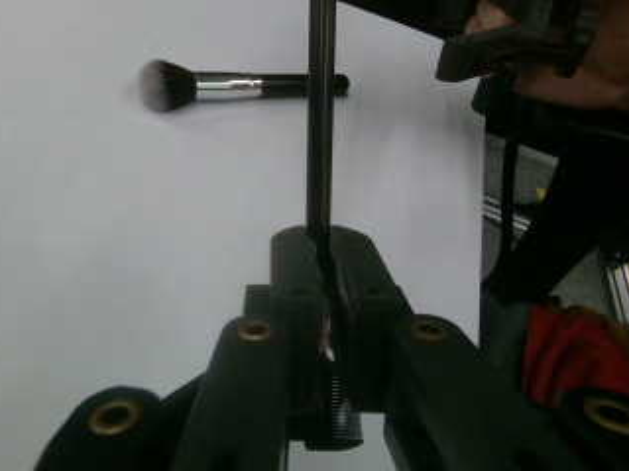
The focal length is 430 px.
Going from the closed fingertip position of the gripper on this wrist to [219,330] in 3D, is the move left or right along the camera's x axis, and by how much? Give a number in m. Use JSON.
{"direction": "left", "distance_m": 0.048}

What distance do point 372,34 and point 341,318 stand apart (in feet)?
1.378

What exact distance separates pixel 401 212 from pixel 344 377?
0.226 meters

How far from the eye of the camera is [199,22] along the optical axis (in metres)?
0.372

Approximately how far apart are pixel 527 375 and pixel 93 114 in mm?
360

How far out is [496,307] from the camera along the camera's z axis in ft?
1.259

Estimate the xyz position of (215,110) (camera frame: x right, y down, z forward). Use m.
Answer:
(-0.073, -0.092, 0.309)

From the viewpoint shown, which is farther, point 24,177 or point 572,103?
point 572,103

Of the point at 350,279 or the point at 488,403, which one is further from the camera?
the point at 350,279

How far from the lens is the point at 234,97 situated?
0.315m

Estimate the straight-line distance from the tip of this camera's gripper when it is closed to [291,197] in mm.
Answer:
171

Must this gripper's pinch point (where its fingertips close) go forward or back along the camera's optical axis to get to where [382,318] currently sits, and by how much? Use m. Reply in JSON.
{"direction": "back", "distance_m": 0.035}

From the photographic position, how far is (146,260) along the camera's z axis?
22.3 cm

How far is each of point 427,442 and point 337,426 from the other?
0.029 metres

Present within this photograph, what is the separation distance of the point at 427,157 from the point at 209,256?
0.197 meters

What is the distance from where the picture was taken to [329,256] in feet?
0.363

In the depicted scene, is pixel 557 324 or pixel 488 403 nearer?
pixel 488 403

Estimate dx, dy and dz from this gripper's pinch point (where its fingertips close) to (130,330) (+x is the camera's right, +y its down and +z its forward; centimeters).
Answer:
(-8.9, 3.9, 8.6)

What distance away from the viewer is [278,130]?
0.316 meters

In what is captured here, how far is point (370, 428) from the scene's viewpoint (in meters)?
0.206

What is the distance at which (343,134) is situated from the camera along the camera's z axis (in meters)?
0.333

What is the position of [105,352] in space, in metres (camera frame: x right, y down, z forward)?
(-0.097, 0.054, 0.190)

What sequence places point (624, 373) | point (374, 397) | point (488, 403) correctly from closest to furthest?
point (488, 403)
point (374, 397)
point (624, 373)

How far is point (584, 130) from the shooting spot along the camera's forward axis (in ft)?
1.167

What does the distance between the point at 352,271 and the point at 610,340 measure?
40.9 centimetres

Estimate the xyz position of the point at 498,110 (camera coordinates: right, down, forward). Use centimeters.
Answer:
(14.6, -10.0, 35.5)

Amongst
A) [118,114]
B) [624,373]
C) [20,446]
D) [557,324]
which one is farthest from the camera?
[557,324]
